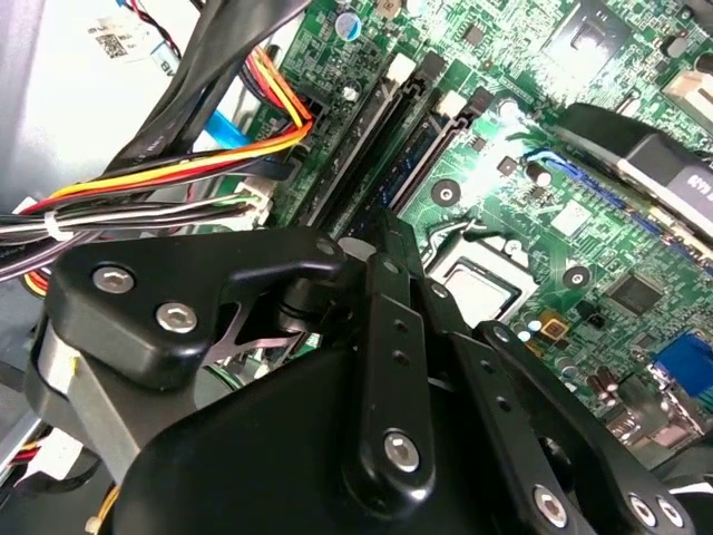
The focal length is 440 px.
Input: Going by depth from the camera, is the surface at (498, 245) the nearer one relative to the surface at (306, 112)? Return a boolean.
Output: False
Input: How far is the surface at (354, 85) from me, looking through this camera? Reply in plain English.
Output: It's roughly 15.9 centimetres from the lens.
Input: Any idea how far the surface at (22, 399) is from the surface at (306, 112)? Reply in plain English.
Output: My estimate is 13.4 centimetres.
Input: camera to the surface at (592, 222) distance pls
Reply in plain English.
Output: 18.6 centimetres.
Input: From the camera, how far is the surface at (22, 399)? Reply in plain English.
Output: Somewhere near 14.6 centimetres.
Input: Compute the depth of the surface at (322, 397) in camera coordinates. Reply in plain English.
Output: Around 7.7 centimetres.
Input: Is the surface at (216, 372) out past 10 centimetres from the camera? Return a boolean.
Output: True
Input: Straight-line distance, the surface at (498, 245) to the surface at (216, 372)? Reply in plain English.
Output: My estimate is 15.1 centimetres.
